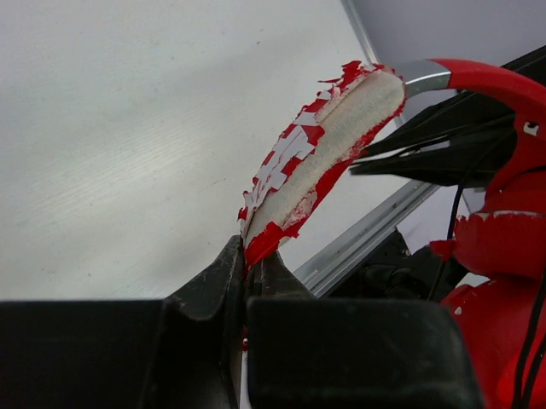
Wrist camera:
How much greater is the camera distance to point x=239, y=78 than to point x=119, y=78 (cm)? 7.3
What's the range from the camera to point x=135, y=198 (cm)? 36.8
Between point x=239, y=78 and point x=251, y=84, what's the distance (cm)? 1.8
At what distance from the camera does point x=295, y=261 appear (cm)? 46.1
